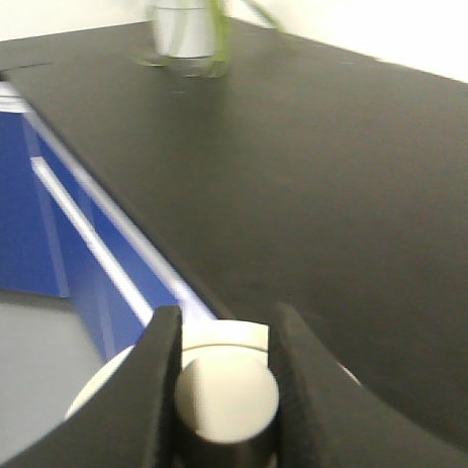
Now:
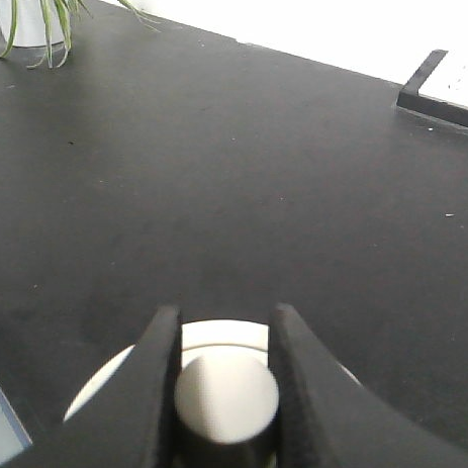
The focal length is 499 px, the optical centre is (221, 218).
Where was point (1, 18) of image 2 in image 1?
[163, 30]
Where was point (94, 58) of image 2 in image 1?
[246, 70]
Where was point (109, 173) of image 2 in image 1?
[292, 174]
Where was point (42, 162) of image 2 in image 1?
[228, 160]
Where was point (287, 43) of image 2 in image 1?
[435, 65]
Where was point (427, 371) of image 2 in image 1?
out of view
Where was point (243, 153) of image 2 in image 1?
[417, 164]
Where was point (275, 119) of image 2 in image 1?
[440, 136]
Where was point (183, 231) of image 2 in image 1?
[379, 231]
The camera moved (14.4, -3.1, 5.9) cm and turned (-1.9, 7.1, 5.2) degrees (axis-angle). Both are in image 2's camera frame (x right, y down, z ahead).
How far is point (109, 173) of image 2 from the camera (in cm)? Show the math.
In image 1: (292, 174)
Lens distortion: small
Corrected for the turn = (292, 174) rotated by (1.9, -7.1, -5.2) degrees = (225, 154)
Parallax in x = 225 - 109 = 116 px
Pixels from centre = 225 - 221 = 4 px
Depth = (focal length * move right - pixels from centre * move ahead) / parallax = (499 * 14.4 - 4 * 5.9) / 116 = (7185.6 - 23.6) / 116 = 7162 / 116 = 61.7 cm
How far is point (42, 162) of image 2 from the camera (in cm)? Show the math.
In image 1: (228, 160)
Lens distortion: small
Corrected for the turn = (228, 160) rotated by (1.9, -7.1, -5.2) degrees = (160, 145)
Parallax in x = 160 - 42 = 118 px
Pixels from centre = 160 - 221 = -61 px
Depth = (focal length * move right - pixels from centre * move ahead) / parallax = (499 * 14.4 - (-61) * 5.9) / 118 = (7185.6 - (-359.9)) / 118 = 7545.5 / 118 = 63.9 cm
